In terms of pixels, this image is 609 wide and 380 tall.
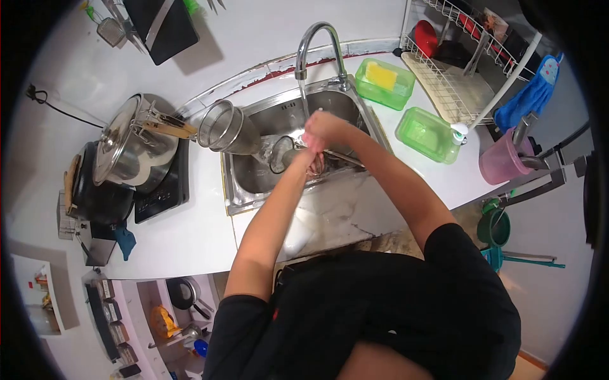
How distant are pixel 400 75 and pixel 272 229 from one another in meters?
0.560

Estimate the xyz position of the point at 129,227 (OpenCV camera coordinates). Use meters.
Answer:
(-0.787, 0.119, 0.616)

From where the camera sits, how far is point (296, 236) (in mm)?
457

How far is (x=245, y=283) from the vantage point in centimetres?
26.6

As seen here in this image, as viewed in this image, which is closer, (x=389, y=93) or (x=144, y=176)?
(x=389, y=93)

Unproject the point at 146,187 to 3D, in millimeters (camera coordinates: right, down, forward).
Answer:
(-552, -48, 525)

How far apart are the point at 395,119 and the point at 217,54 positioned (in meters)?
0.561

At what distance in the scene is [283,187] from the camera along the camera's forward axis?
0.374 meters

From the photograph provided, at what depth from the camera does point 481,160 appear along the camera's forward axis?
377mm

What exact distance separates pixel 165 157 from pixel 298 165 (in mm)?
441

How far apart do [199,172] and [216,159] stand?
0.244 ft

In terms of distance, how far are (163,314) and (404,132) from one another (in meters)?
1.725

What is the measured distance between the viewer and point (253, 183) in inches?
26.40

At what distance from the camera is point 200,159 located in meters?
0.573

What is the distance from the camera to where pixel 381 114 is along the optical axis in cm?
47.4

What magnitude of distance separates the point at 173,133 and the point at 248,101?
274mm

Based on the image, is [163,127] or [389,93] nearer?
[163,127]

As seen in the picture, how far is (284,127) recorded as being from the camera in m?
0.770

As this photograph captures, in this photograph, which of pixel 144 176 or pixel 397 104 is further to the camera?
pixel 144 176

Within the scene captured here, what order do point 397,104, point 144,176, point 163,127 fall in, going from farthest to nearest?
point 144,176, point 397,104, point 163,127

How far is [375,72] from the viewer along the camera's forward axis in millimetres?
452

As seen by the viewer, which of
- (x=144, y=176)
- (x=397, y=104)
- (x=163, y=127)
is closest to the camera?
(x=163, y=127)

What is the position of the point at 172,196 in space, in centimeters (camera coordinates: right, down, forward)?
(-39.1, -1.5, 49.2)
